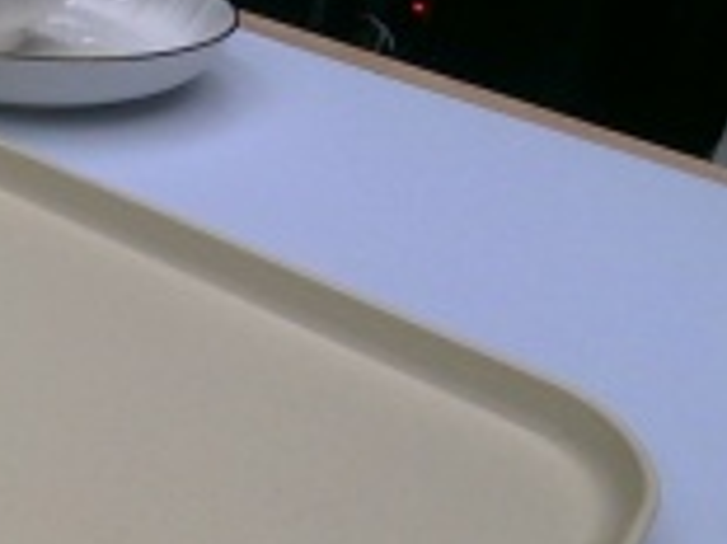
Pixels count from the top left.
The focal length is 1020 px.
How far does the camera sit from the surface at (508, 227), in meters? around 0.371 meters
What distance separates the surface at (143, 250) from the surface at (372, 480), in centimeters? around 10.7 centimeters
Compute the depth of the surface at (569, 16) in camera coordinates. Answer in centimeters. around 165.1 centimeters
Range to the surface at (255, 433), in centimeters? around 23.5 centimeters
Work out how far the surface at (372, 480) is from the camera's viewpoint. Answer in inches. around 9.0 inches
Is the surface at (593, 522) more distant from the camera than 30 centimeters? nope
